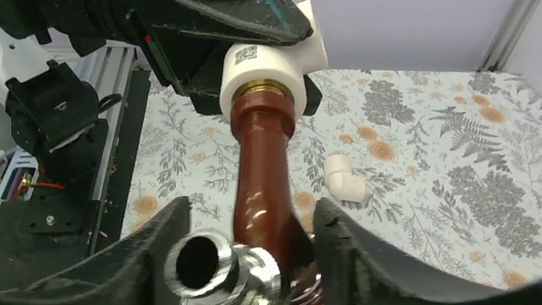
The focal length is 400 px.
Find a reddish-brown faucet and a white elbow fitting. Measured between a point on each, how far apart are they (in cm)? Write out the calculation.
Reddish-brown faucet: pixel (265, 223), depth ≈ 12.3 cm
White elbow fitting: pixel (248, 63), depth ≈ 16.9 cm
Offset in the image plane ≈ 6.0 cm
Depth offset = 16.9 − 12.3 = 4.6 cm
Straight-line distance = √(offset in the image plane² + depth offset²) = √(6.0² + 4.6²) = 7.6 cm
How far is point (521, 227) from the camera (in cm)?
51.8
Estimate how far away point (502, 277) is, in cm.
46.4
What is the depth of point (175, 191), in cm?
52.3
